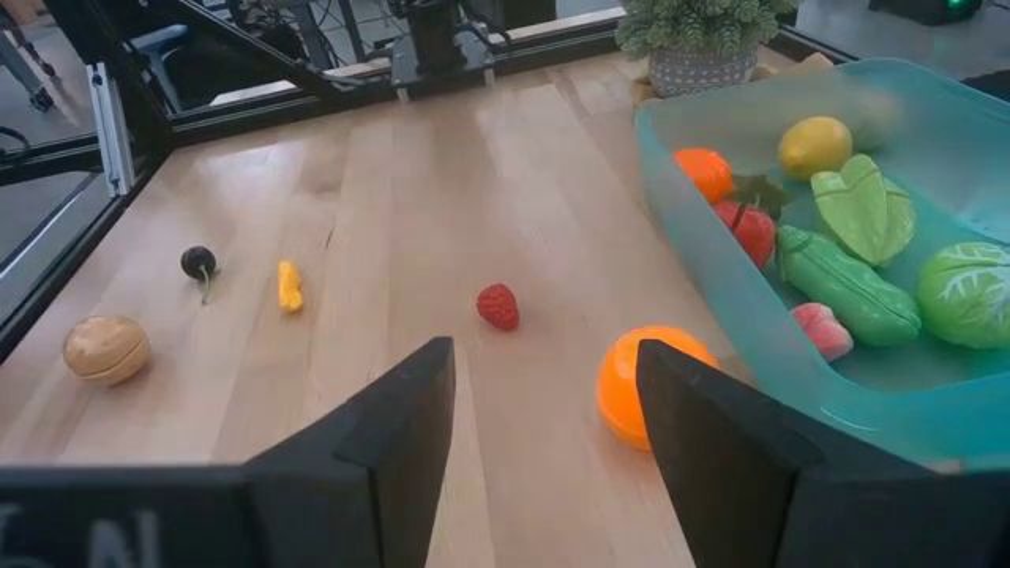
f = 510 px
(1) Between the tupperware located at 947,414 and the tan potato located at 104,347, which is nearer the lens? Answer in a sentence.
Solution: The tupperware is in front.
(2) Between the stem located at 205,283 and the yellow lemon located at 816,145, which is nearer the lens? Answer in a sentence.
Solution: The yellow lemon is in front.
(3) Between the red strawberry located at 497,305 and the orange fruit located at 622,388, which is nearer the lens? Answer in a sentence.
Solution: The orange fruit is in front.
